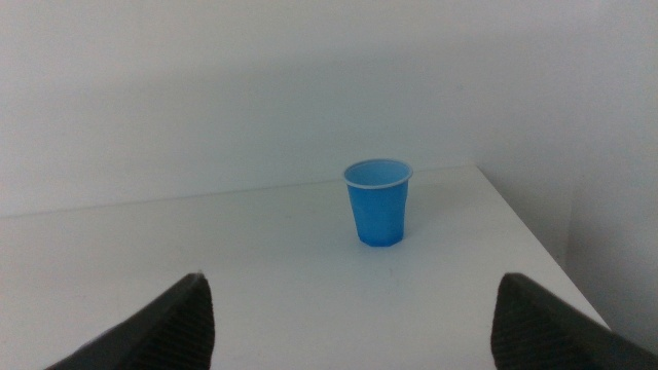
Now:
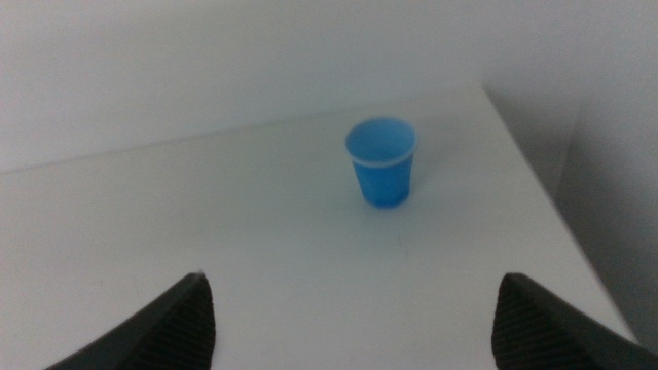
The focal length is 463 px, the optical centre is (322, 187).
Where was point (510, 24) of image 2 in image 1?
[498, 107]
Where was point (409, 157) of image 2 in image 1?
[404, 182]
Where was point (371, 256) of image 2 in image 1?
[361, 282]
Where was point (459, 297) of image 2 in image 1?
[449, 316]
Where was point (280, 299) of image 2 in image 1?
[263, 314]
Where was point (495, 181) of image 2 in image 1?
[488, 228]
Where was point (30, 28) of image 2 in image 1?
[77, 76]
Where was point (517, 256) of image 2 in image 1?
hidden
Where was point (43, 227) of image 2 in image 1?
[40, 257]
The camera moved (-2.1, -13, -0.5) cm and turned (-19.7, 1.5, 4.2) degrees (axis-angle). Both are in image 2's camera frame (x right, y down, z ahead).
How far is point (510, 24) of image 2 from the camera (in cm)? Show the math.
Same point in image 1: (498, 107)
Lens distortion: small
With the camera's turn undone = (498, 107) rotated by (19.7, -1.5, -4.2) degrees = (494, -88)
Parallax in y = -88 − 24 = -112 px
Pixels from centre = -88 − 187 = -275 px
Depth = (focal length × move down − pixels from centre × move ahead) ÷ parallax = (463 × (-13) − (-275) × (-0.5)) ÷ (-112) = (-6019 − 137.5) ÷ (-112) = -6156.5 ÷ (-112) = 55.0 cm
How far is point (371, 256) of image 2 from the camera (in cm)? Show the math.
Same point in image 1: (361, 282)
Lens distortion: small
With the camera's turn undone = (361, 282) rotated by (19.7, -1.5, -4.2) degrees = (349, 119)
Parallax in y = 119 − 256 = -137 px
Pixels from centre = 119 − 187 = -68 px
Depth = (focal length × move down − pixels from centre × move ahead) ÷ parallax = (463 × (-13) − (-68) × (-0.5)) ÷ (-137) = (-6019 − 34) ÷ (-137) = -6053 ÷ (-137) = 44.2 cm
